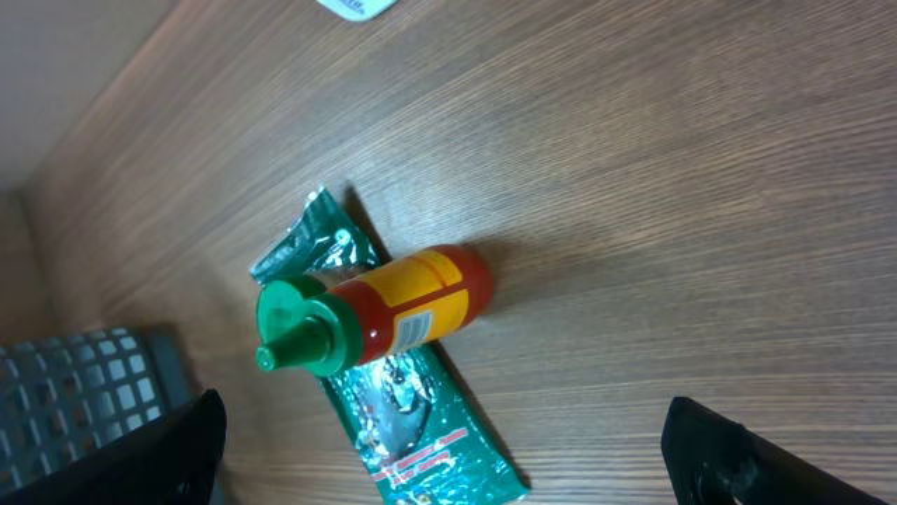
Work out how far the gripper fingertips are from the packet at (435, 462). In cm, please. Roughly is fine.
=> 31 cm.
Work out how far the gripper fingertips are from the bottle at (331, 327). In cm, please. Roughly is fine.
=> 13 cm.
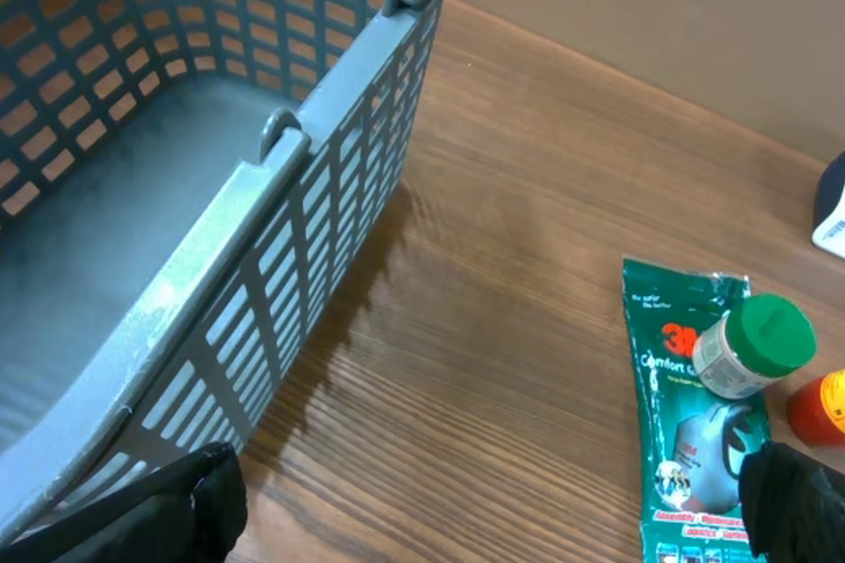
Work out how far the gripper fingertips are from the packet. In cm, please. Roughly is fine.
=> 40 cm.
